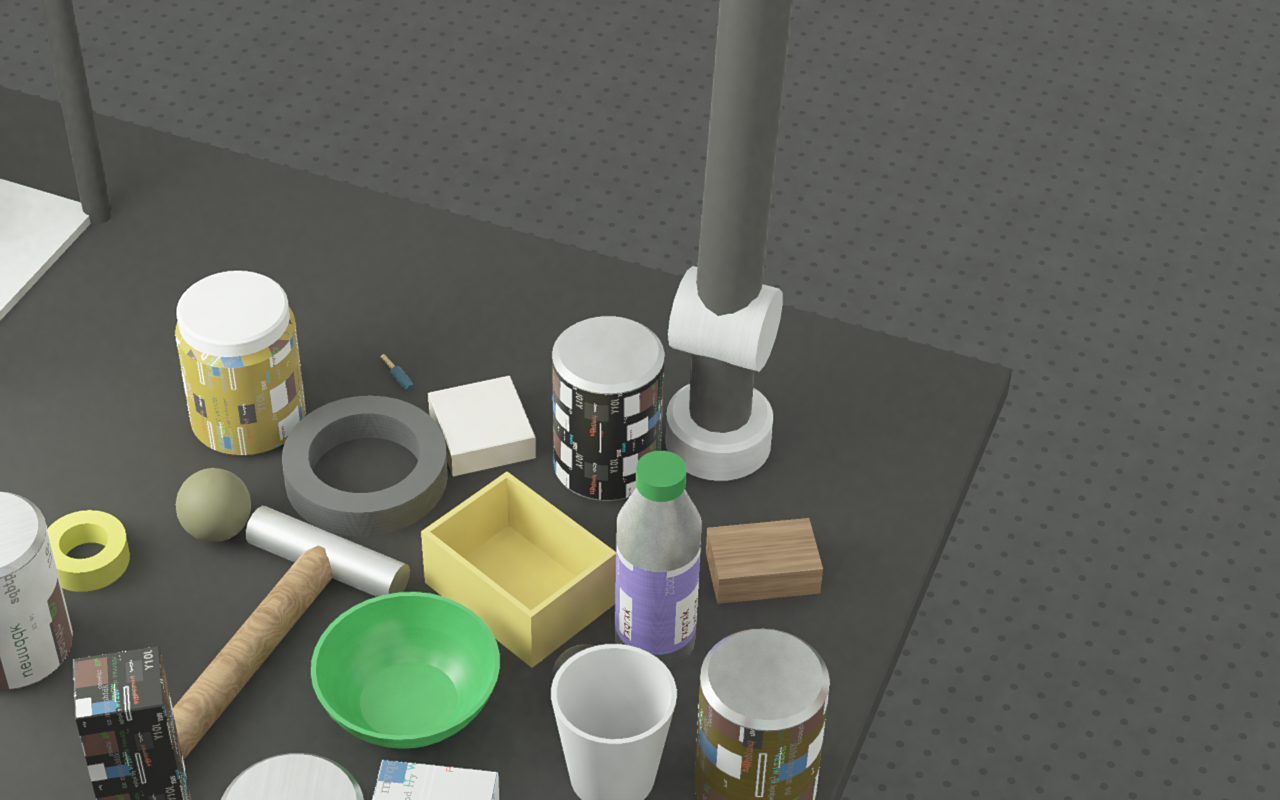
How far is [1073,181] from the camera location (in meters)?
2.809

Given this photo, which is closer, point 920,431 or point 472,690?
point 472,690

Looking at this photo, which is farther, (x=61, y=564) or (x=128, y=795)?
(x=61, y=564)

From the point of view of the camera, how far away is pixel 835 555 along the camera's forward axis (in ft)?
4.878

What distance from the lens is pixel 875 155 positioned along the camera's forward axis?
2.839 meters

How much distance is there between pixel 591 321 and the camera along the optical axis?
1.485 meters

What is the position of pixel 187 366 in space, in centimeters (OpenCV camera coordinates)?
(-30.4, -2.3, 149.5)

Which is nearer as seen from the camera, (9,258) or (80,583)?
(80,583)

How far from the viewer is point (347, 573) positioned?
4.733 feet

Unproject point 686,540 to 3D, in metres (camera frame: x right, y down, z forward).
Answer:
(0.028, 0.085, 1.341)

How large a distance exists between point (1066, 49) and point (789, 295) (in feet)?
2.126

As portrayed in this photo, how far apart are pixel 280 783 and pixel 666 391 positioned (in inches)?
17.25

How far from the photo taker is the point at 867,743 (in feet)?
7.129

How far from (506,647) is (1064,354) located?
1.307 metres

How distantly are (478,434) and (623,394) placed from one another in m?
0.135

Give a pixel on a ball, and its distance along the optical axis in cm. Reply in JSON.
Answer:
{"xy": [213, 505], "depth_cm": 145.2}

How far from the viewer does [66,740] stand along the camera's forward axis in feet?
4.482

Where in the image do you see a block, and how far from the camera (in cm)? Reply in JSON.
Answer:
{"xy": [763, 560], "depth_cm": 145.0}

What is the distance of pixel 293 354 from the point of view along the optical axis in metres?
1.511
